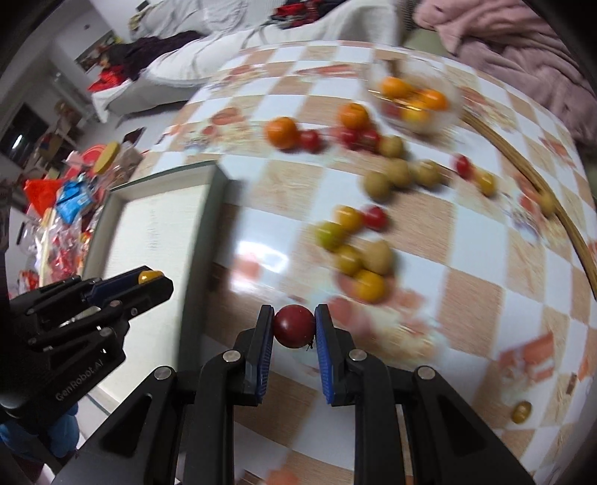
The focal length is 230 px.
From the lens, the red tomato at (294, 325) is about 4 inches away.
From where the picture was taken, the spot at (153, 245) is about 9 inches away.
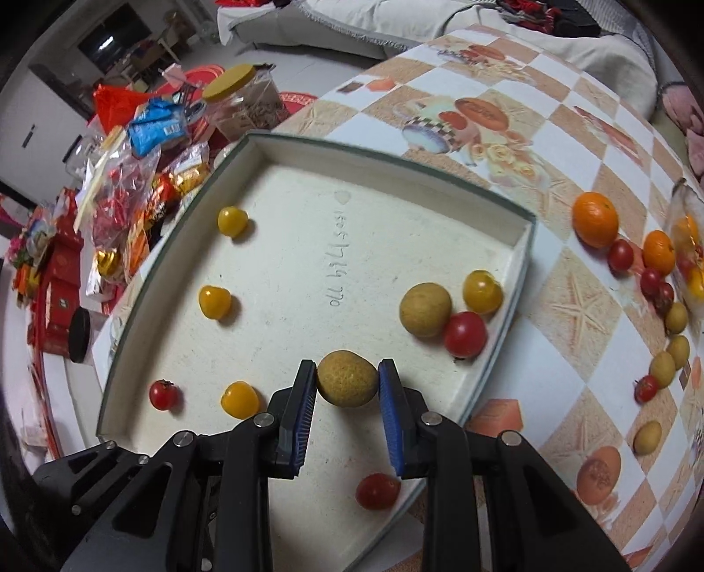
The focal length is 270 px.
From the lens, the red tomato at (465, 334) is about 5 inches away.
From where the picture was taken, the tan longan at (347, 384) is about 4 inches away.
